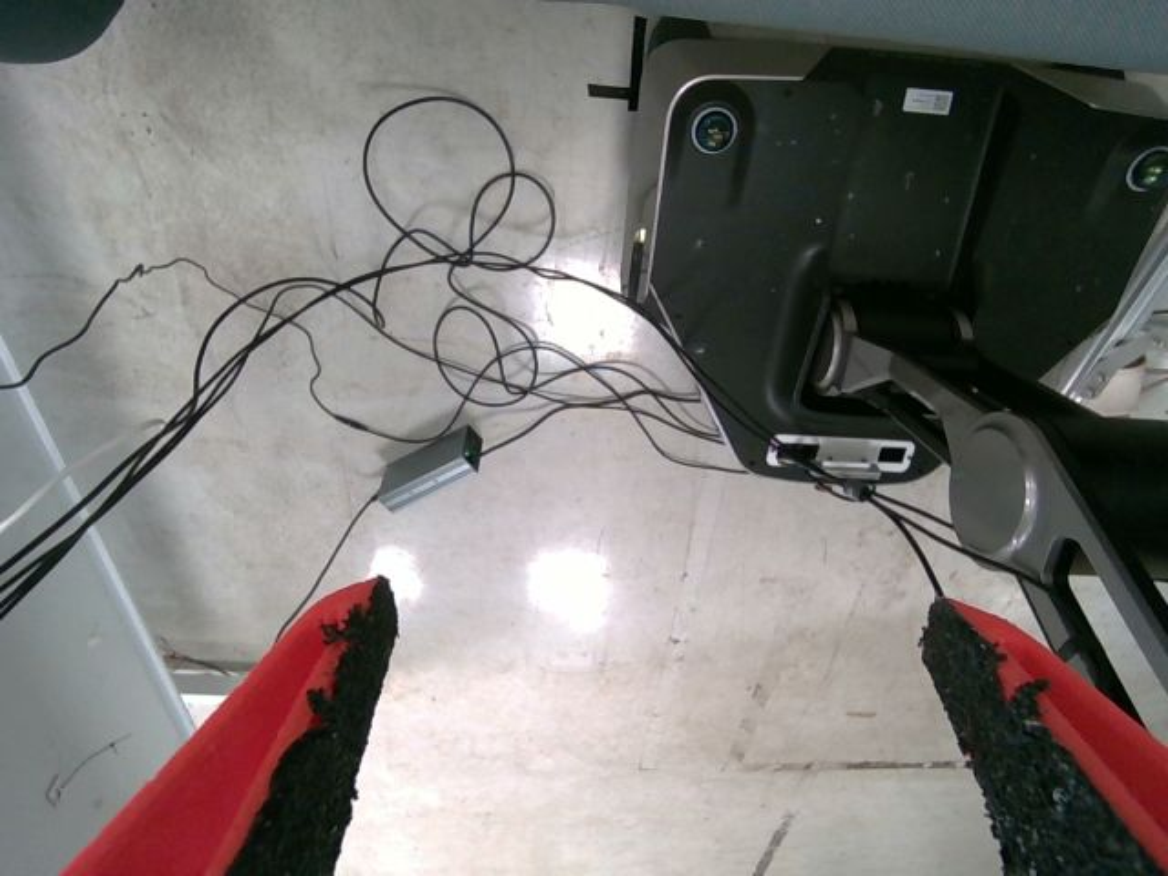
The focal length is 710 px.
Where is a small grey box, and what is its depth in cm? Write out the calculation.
Pixel: (451, 457)
Opposite edges: (377, 493), (481, 443)
Apparent size = sqrt((481 - 377)^2 + (493 - 443)^2) = 115 px
Physical size ≈ 21.8 cm
Distance = focal length * physical size / apparent size = 710 * 21.8 / 115 = 134.6 cm
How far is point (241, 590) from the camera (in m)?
1.655
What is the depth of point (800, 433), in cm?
97.7
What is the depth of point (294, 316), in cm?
120.5
